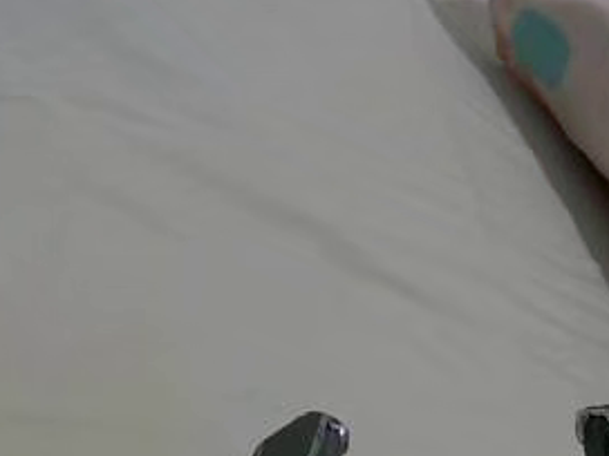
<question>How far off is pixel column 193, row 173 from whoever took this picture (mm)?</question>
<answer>About 323 mm.</answer>
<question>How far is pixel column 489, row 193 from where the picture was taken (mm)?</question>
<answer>About 419 mm.</answer>
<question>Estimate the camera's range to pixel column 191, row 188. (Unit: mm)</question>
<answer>About 317 mm.</answer>
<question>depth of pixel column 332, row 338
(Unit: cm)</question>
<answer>About 29.7 cm.</answer>
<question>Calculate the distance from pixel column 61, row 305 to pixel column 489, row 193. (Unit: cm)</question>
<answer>About 22.7 cm.</answer>
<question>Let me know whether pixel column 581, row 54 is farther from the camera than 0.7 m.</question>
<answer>Nope.</answer>
